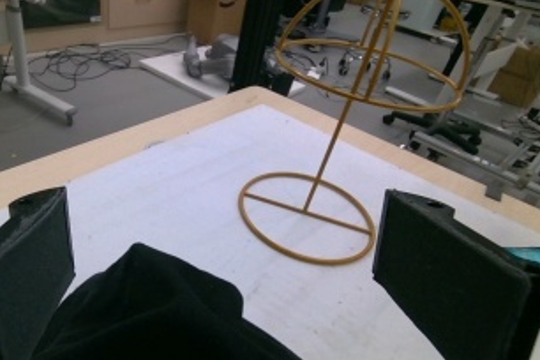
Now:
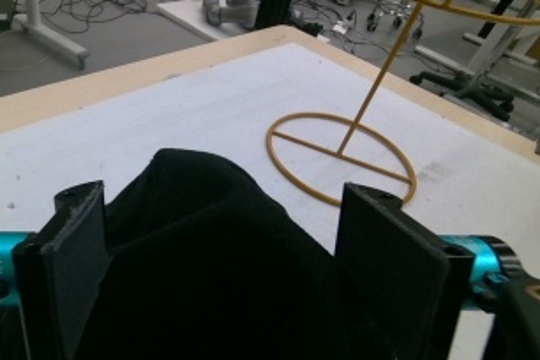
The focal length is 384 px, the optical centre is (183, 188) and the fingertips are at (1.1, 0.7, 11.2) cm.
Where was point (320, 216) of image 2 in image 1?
[289, 272]
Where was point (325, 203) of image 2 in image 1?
[295, 260]
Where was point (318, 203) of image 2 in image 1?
[287, 260]
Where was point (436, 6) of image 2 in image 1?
[360, 100]
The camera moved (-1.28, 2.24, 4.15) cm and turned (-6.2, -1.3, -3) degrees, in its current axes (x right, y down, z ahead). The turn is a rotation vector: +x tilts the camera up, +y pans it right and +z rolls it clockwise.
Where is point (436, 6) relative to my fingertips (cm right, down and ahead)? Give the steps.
Same point in image 1: (360, 100)
Lens distortion: small
Corrected for the turn = (360, 100) rotated by (6.2, 1.3, 3) degrees = (382, 64)
Disparity in y = 64 - 6 = 58 px
Pixels from centre = 64 - 188 = -124 px
Depth = (focal length × move down - pixels from centre × move ahead) / disparity = (384 × 2.24 - (-124) × 4.15) / 58 = (860.16 - (-514.6)) / 58 = 1374.76 / 58 = 23.7 cm
Right of the camera ≈ 15.8 cm
Down from the camera ≈ -11.5 cm
Offset = (right, down, depth) - fingertips = (15.8, -11.5, 23.7) - (1.1, 0.7, 11.2) = (14.7, -12.2, 12.5) cm
Between the fingers? no
